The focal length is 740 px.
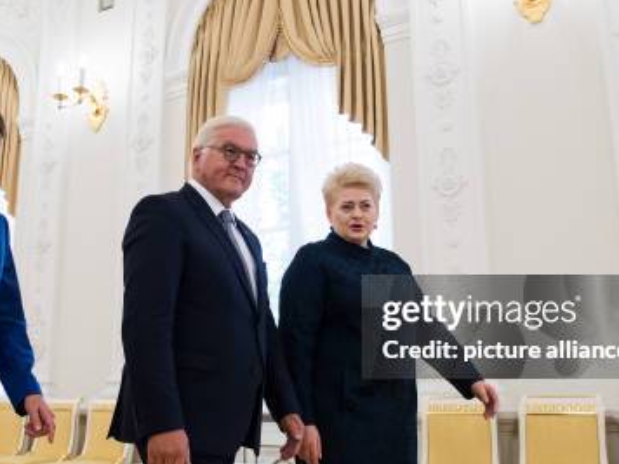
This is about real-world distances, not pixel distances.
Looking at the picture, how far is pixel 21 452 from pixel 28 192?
86.0 inches

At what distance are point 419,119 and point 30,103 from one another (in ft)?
12.1

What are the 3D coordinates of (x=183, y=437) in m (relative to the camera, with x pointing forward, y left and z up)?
(1.48, 0.25, -0.41)

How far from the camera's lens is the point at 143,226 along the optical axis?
167 cm

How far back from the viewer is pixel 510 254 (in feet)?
13.3

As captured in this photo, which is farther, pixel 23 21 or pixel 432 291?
pixel 23 21

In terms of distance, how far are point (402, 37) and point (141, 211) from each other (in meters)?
3.28

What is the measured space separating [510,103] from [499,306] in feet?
3.73

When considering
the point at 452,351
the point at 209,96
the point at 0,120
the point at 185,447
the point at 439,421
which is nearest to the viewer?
the point at 185,447

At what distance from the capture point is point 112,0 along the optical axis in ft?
19.6

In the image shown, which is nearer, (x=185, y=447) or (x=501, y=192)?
(x=185, y=447)

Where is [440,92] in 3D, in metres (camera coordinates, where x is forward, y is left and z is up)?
(4.34, -0.76, 0.81)

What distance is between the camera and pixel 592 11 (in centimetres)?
406

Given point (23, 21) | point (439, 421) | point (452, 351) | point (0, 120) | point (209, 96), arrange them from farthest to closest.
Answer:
point (23, 21) → point (209, 96) → point (439, 421) → point (452, 351) → point (0, 120)

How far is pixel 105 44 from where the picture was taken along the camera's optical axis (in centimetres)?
592

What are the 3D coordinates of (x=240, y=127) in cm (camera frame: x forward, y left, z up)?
(182, 17, 26)

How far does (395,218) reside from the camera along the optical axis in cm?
446

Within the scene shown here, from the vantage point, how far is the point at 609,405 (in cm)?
373

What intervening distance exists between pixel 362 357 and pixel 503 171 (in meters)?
2.42

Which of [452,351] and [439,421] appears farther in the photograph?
[439,421]

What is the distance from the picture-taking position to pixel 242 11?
5261 millimetres

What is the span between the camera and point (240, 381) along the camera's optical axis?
166cm

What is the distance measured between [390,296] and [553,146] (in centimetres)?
230
